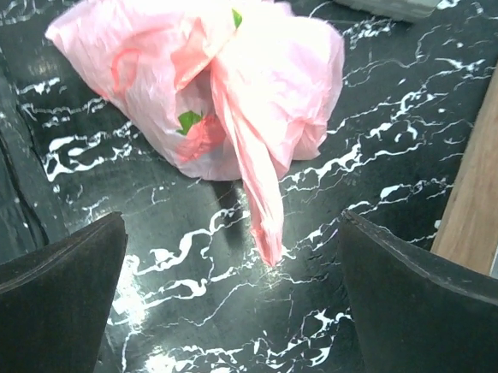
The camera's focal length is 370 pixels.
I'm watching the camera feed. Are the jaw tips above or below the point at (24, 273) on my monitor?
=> above
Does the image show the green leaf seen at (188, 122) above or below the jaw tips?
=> above
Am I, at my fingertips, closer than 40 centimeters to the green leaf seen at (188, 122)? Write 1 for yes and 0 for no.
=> 1
